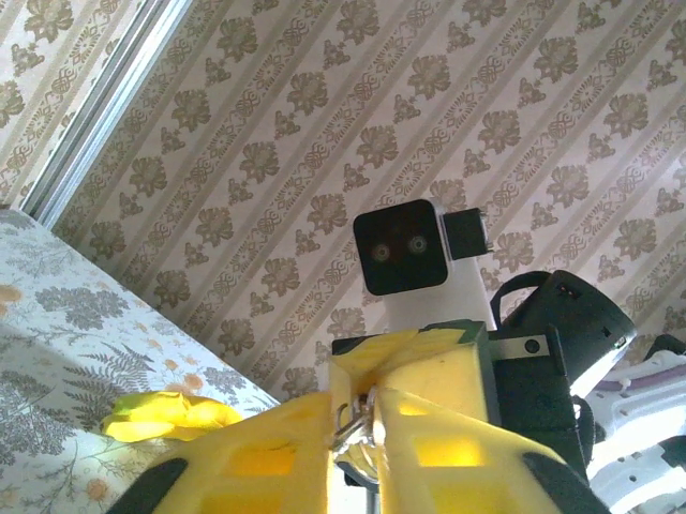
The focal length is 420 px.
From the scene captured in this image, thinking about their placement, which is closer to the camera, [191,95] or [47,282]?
[47,282]

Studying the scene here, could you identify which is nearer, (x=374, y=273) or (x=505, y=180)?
(x=374, y=273)

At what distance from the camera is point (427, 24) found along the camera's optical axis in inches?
25.27

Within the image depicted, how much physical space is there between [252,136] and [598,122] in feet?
1.804

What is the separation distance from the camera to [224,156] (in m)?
0.693

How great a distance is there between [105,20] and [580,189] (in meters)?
0.761

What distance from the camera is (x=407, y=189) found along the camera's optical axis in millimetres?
680

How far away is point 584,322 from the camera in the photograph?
0.748ft

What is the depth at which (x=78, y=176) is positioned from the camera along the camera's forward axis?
70.9 cm

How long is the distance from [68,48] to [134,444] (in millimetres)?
533

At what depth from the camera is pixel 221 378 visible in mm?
636

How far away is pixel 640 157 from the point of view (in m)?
0.648

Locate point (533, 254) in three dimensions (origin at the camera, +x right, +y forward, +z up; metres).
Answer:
(0.305, 0.681, 0.006)

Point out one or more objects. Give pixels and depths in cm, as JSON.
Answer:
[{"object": "padlock", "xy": [356, 426], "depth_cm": 10.5}]

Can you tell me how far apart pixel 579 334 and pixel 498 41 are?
0.568 meters

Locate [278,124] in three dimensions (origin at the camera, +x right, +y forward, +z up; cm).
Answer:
(-11.2, 68.0, 21.7)

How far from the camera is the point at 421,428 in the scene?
72 mm

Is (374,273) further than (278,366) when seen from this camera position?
No
